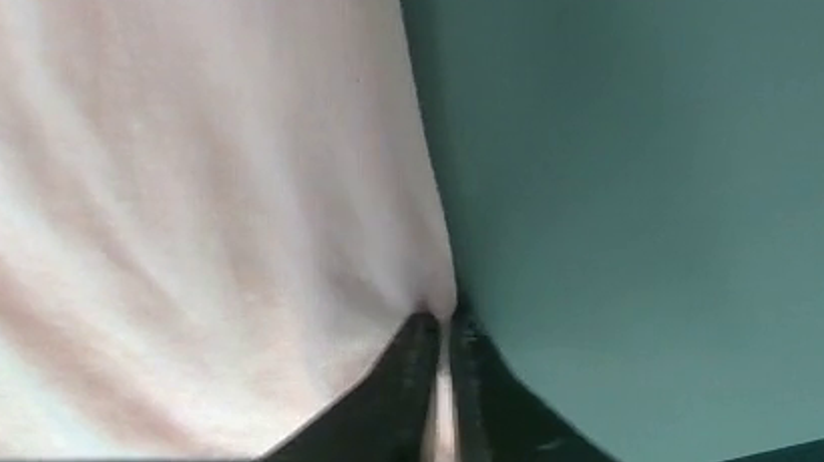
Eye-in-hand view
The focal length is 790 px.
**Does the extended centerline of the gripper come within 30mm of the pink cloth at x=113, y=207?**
no

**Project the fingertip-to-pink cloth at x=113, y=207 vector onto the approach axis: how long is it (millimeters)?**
12

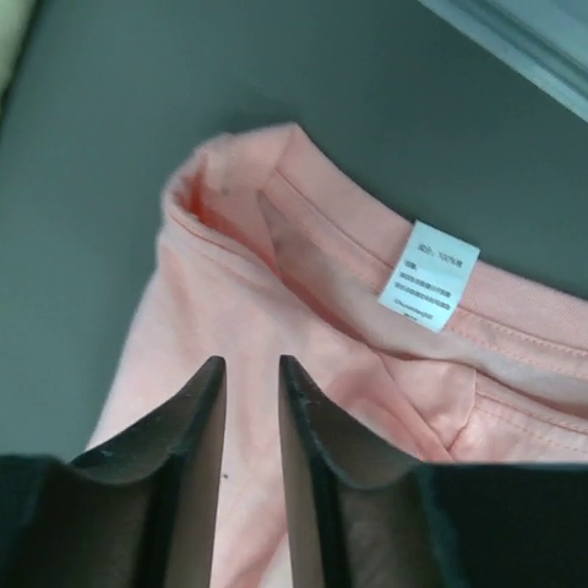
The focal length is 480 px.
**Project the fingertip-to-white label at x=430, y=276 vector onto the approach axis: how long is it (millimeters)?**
32

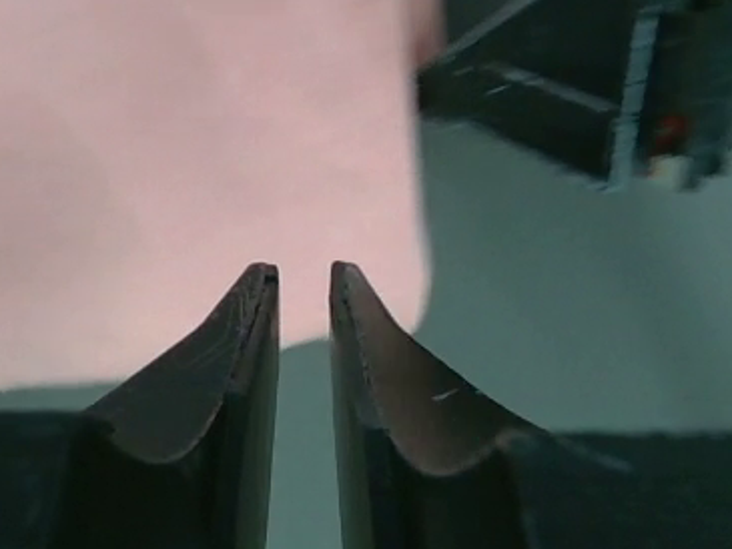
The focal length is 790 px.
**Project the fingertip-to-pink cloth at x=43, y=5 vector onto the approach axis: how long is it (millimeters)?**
91

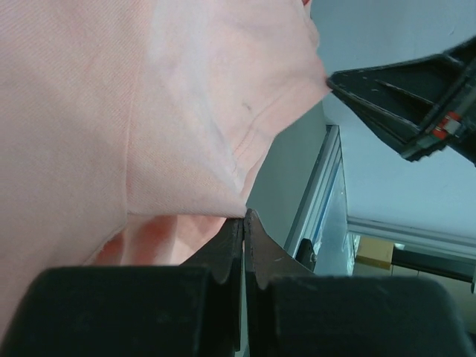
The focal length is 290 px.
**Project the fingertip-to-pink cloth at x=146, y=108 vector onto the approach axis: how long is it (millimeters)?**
18

